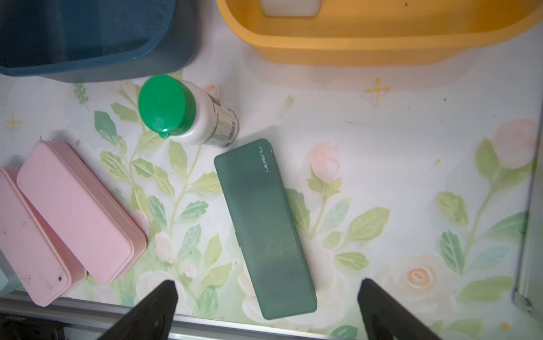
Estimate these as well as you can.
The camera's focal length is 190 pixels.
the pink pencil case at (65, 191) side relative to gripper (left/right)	left
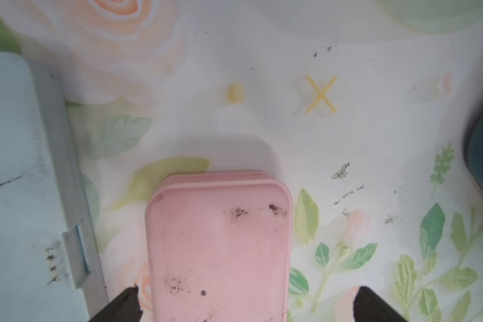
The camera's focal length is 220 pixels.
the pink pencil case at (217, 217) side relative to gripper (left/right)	left
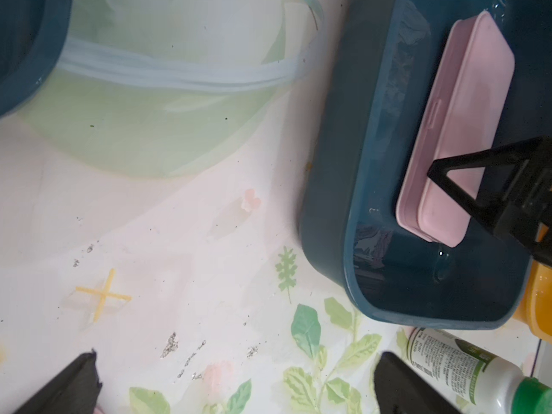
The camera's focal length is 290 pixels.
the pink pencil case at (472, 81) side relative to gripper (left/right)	right
